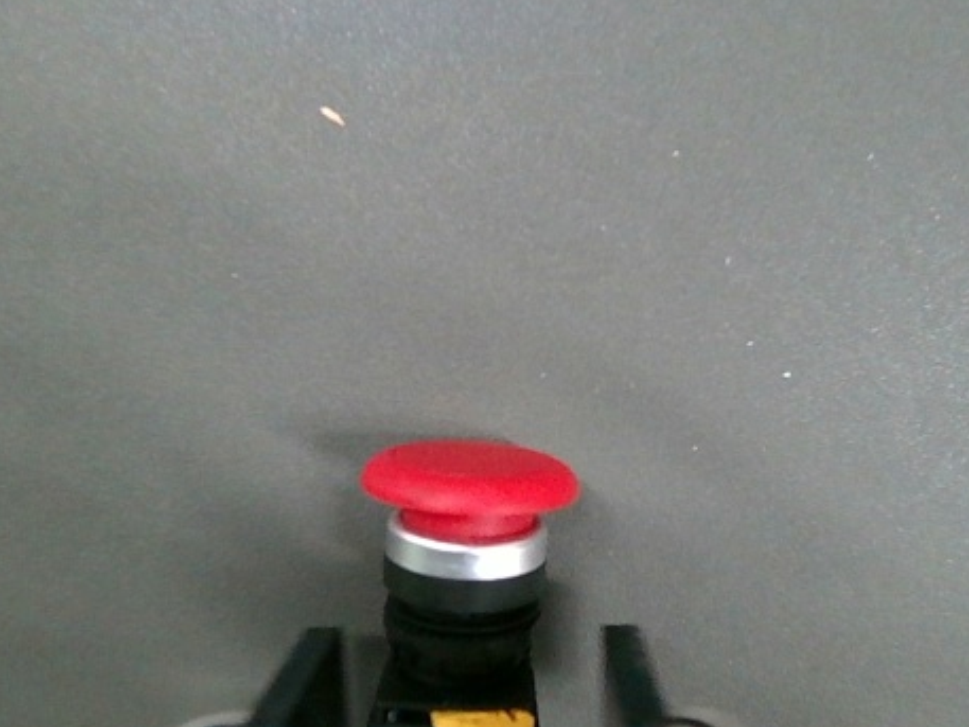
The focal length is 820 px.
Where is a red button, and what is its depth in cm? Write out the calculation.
Location: (461, 490)
Edges: (367, 491), (577, 491)
Size in the image = 577 - 367 = 210 px
Physical size ≈ 3.7 cm
Distance from the camera = focal length · physical size / size in the image = 820 · 3.7 / 210 = 14.4 cm
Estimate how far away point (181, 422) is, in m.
0.17
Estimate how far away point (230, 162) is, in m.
0.16
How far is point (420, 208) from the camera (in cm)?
16.2
